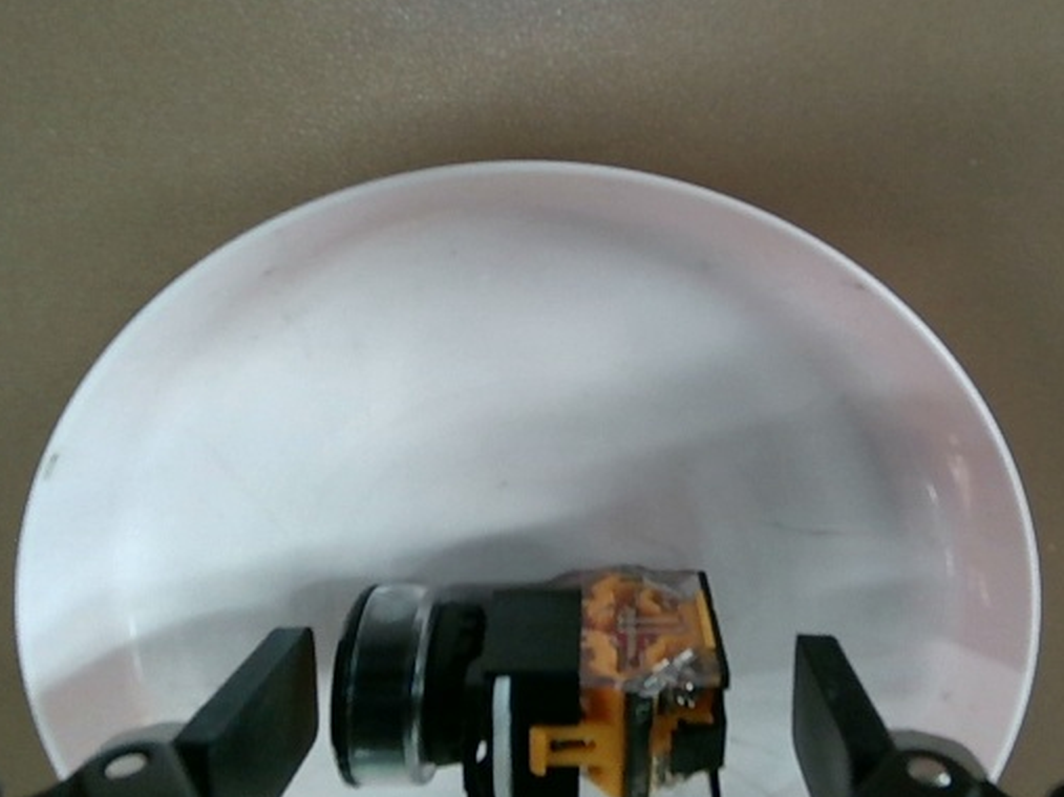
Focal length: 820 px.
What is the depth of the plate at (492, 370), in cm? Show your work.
Physical size ≈ 16.9 cm
Edge pixels: (28, 509), (1025, 509)
Size in the image = 1025 − 28 = 997 px
Depth = focal length × physical size / size in the image = 820 × 16.9 / 997 = 13.9 cm
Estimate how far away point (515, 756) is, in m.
0.135
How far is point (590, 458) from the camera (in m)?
0.156
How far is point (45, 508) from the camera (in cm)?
13.3
